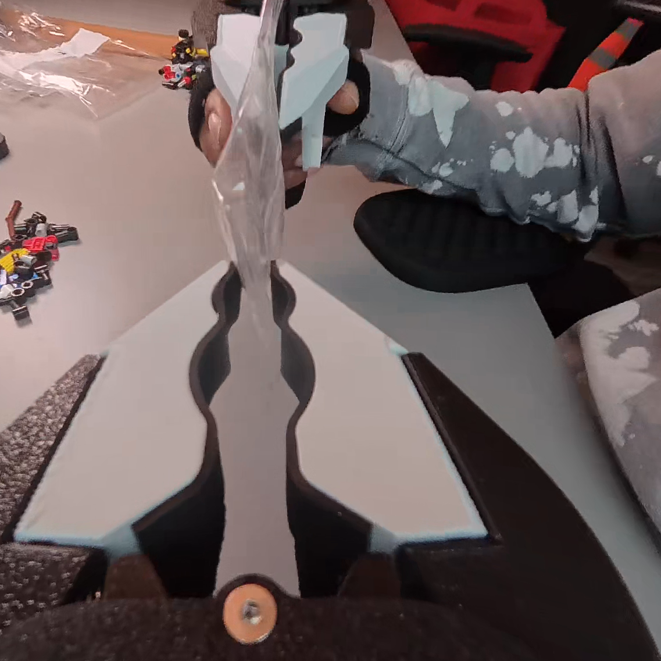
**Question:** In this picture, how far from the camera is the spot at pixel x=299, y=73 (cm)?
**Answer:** Maybe 18.0 centimeters.

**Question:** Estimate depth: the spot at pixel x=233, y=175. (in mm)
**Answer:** Depth: 120 millimeters.

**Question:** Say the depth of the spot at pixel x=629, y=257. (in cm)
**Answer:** 182.2 centimeters, roughly.

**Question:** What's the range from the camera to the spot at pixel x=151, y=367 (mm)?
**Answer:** The camera is 89 millimeters from the spot at pixel x=151, y=367.

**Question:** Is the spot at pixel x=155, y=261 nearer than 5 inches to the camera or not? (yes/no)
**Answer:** no

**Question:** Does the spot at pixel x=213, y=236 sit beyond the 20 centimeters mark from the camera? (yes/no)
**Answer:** yes

